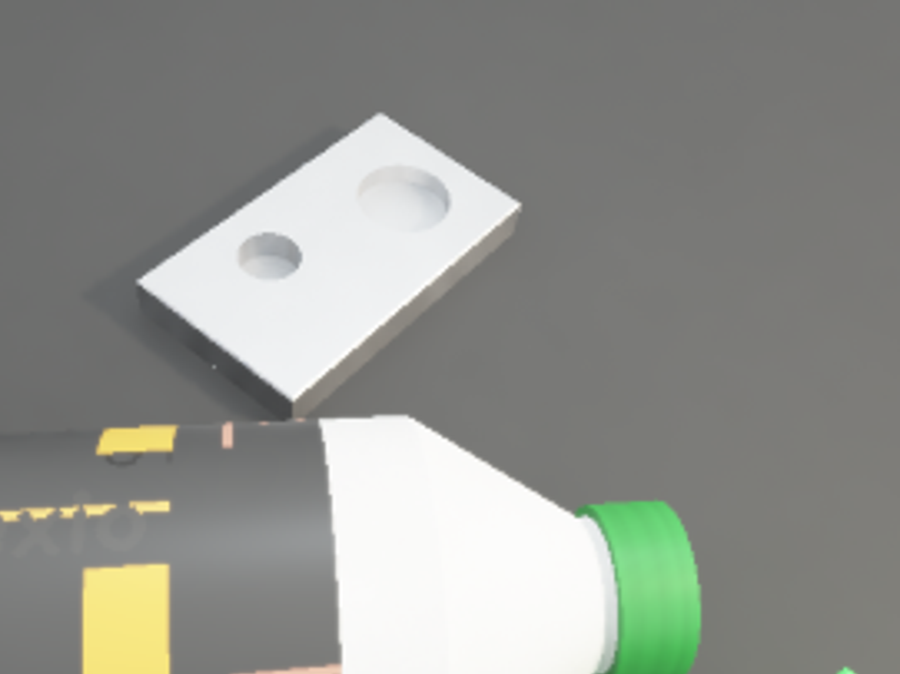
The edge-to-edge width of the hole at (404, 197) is 23 mm.
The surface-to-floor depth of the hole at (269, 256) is 8 mm.
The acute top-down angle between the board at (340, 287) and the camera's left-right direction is 52 deg.
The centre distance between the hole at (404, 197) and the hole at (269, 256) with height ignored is 38 mm.
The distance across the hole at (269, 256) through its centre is 15 mm.
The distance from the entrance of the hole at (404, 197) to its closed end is 5 mm.
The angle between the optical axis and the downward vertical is 39 deg.
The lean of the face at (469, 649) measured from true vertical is 43 deg.
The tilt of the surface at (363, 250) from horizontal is 0 deg.
